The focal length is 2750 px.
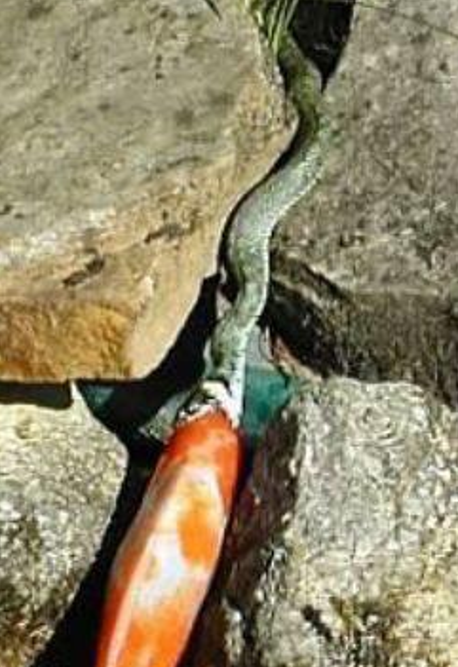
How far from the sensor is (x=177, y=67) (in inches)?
179

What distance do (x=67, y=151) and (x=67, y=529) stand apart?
1.98 feet

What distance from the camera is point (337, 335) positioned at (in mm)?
4360

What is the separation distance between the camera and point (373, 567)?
3.96 metres

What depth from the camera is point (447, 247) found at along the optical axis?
4302 mm

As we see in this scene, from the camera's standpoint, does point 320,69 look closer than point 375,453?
No

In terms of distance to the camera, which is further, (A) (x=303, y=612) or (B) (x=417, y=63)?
(B) (x=417, y=63)

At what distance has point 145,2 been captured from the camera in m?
4.74

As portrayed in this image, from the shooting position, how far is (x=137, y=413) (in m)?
4.55

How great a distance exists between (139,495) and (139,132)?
58 cm

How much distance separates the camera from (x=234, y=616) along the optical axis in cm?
397

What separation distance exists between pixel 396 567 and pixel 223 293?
2.25 feet

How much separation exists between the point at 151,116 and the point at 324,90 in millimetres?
373

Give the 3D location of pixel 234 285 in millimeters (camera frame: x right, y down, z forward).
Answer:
(9, -76, 4408)

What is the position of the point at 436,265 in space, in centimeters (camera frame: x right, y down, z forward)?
(32, -11, 427)

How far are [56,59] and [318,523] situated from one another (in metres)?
1.05

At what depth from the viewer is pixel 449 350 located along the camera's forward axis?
13.9 feet

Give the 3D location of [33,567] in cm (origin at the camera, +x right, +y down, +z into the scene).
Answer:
(-30, 35, 414)

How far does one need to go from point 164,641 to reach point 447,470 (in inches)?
19.3

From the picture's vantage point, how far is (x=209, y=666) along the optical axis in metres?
3.99
